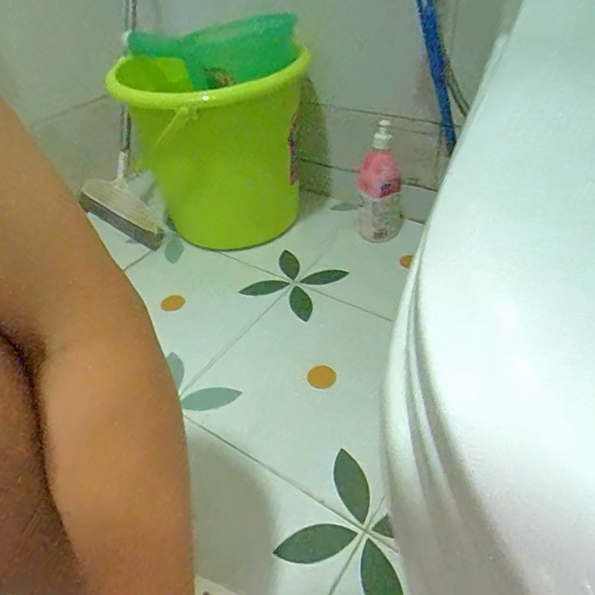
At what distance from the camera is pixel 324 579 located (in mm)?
467

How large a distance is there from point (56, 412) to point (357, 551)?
0.366 m

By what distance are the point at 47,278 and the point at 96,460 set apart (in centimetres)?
10.3

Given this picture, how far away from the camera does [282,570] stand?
0.478 metres

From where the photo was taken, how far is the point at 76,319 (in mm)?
235

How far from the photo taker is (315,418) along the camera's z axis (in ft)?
1.999

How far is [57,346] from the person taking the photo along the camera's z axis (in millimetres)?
232

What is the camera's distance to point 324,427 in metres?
0.598

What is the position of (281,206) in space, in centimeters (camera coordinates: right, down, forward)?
(-3.0, -16.8, 85.7)

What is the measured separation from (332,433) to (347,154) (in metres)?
0.546

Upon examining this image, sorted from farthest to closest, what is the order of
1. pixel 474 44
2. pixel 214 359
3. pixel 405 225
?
pixel 405 225
pixel 214 359
pixel 474 44

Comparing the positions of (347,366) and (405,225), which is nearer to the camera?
(347,366)

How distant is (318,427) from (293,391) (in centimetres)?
6.7

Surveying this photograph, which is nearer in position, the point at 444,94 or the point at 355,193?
the point at 444,94

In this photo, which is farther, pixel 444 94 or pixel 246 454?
pixel 444 94

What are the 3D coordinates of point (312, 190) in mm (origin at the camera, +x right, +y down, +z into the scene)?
(32, -233, 1012)

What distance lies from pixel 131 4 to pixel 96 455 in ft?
3.163

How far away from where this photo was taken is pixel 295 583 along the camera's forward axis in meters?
0.469

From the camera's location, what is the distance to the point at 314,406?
62.3 centimetres

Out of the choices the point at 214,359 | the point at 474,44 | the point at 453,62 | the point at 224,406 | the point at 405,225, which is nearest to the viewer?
the point at 474,44

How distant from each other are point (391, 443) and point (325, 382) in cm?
49.7

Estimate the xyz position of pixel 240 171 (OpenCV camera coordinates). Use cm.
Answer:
(-10.5, -23.3, 85.4)

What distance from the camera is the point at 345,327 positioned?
723mm
